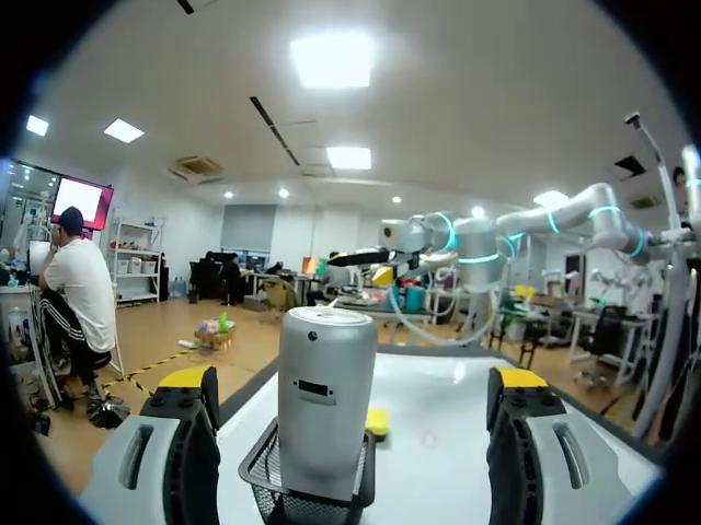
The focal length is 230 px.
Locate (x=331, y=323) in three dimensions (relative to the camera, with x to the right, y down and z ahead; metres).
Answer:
(-0.010, 0.022, 0.094)

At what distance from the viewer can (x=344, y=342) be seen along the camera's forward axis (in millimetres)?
93

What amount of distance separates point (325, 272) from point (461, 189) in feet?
9.49

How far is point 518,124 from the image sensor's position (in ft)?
5.17

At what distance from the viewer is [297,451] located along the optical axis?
0.289ft

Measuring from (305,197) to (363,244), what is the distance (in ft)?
5.34

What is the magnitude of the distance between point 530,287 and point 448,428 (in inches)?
194.03

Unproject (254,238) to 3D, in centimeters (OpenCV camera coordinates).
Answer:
(-239.8, -75.3, 508.3)

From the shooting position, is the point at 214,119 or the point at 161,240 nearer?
the point at 214,119

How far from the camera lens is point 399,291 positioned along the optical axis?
1588 mm

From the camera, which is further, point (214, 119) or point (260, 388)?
point (214, 119)

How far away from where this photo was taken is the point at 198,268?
4377mm

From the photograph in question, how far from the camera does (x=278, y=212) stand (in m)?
5.09

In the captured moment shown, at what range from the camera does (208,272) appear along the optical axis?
4434 millimetres

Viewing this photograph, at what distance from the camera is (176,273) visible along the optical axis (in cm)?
399.6

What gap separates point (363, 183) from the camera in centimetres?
387.0

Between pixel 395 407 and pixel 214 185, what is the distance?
199.66 inches

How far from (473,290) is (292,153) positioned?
3297 millimetres

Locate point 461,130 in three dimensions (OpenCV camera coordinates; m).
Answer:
(1.170, -1.559, 2.040)

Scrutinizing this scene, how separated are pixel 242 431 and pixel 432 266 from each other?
1534 millimetres

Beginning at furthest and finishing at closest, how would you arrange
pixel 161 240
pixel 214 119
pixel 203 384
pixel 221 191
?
1. pixel 221 191
2. pixel 161 240
3. pixel 214 119
4. pixel 203 384

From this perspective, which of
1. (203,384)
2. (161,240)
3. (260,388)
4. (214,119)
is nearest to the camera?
(203,384)

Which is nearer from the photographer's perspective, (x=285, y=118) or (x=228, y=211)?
(x=285, y=118)
